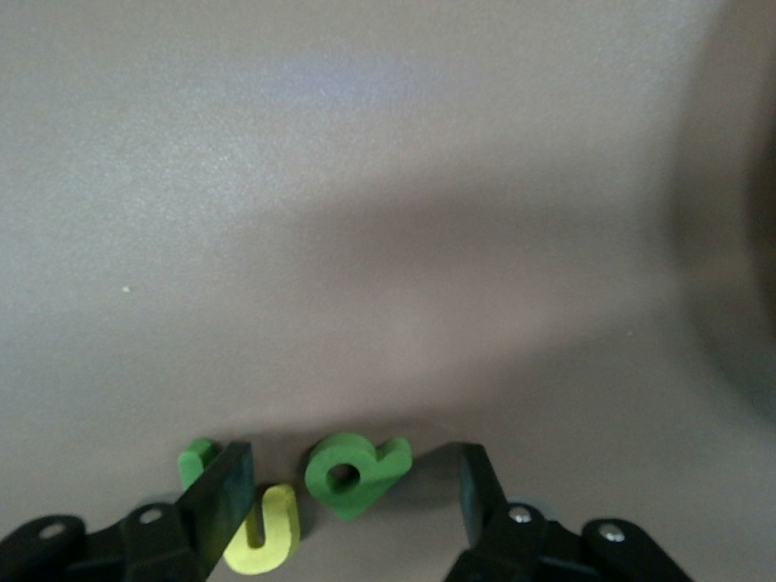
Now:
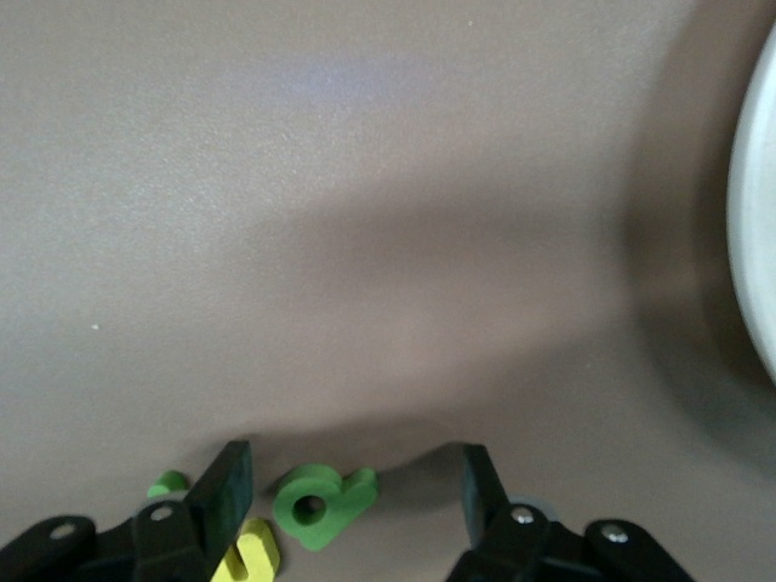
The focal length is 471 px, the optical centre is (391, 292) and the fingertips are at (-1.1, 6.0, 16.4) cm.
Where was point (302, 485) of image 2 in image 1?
[335, 453]
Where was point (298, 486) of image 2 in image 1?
[332, 454]
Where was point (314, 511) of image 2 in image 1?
[346, 480]
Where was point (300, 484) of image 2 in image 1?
[333, 451]
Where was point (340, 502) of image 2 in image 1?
[373, 471]
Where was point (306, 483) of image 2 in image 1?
[339, 450]
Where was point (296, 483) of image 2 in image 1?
[329, 450]
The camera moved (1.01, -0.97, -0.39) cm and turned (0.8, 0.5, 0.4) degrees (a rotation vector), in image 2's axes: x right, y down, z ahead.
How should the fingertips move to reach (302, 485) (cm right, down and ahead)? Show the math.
Match in image 1: (335, 453)
Lens distortion: small
With the camera's turn undone = (335, 453) rotated by (-0.8, -0.5, -0.4) degrees = (332, 461)
Shift in x = 332 - 302 = 30 px
Pixels from centre = 332 - 391 = -59 px
Depth = (focal length × move right - pixels from centre × move ahead) / shift = (471 × 1.01 - (-59) × (-0.39)) / 30 = (475.71 - 23.01) / 30 = 452.7 / 30 = 15.1 cm
Right of the camera = (x - centre x) × depth / focal length = (302 - 391) × 15.1 / 471 = -2.9 cm
Down from the camera = (y - centre y) × depth / focal length = (485 - 292) × 15.1 / 471 = 6.2 cm
From the fingertips = (right, down, depth) - fingertips = (-2.9, 6.2, 15.1) - (-1.1, 6.0, 16.4) = (-1.8, 0.2, -1.3) cm
Between the fingers? yes
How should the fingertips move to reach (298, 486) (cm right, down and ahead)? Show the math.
Match in image 1: (332, 454)
Lens distortion: small
With the camera's turn undone = (332, 454) rotated by (-0.8, -0.5, -0.4) degrees = (329, 462)
Shift in x = 329 - 298 = 31 px
Pixels from centre = 329 - 391 = -62 px
Depth = (focal length × move right - pixels from centre × move ahead) / shift = (471 × 1.01 - (-62) × (-0.39)) / 31 = (475.71 - 24.18) / 31 = 451.53 / 31 = 14.6 cm
Right of the camera = (x - centre x) × depth / focal length = (298 - 391) × 14.6 / 471 = -2.9 cm
Down from the camera = (y - centre y) × depth / focal length = (486 - 292) × 14.6 / 471 = 6.0 cm
From the fingertips = (right, down, depth) - fingertips = (-2.9, 6.0, 14.6) - (-1.1, 6.0, 16.4) = (-1.8, 0.0, -1.8) cm
Between the fingers? yes
